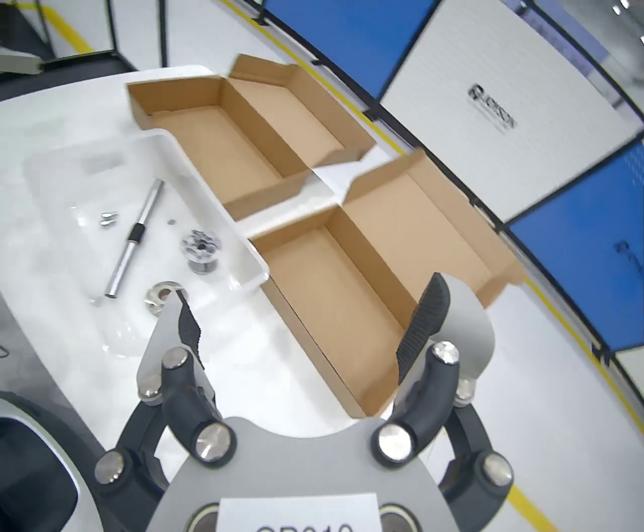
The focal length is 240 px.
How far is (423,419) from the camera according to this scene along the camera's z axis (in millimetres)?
62

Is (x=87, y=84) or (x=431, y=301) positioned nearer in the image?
(x=431, y=301)

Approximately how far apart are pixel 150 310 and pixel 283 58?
2615 mm

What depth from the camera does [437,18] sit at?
1448mm

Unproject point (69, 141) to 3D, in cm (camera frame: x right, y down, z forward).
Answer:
(-41.9, -20.6, 39.0)

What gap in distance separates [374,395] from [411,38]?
2295mm

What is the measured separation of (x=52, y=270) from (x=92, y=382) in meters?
0.16

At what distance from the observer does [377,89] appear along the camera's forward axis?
1949 mm

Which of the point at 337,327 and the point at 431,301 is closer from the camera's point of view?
the point at 431,301

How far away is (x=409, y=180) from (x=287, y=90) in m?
0.43

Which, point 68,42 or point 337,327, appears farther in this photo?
point 68,42

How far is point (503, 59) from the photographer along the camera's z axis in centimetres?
132.8

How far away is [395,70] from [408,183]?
1.86m

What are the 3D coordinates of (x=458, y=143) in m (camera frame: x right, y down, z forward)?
(1.052, -0.842, 1.689)

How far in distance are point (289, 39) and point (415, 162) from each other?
2.63 m

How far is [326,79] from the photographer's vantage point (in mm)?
2115

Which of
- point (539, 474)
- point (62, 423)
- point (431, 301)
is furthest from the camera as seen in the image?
point (539, 474)

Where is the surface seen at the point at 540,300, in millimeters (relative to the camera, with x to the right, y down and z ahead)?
(1790, 310, 1802)

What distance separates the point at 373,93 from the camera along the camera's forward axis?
198.7 centimetres

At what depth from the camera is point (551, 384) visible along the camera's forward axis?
56.98 inches

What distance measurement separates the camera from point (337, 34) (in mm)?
1897

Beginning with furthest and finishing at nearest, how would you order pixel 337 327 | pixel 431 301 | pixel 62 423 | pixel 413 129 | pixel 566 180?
pixel 413 129 > pixel 566 180 > pixel 337 327 > pixel 62 423 > pixel 431 301

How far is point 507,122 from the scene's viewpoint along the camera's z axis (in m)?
1.46
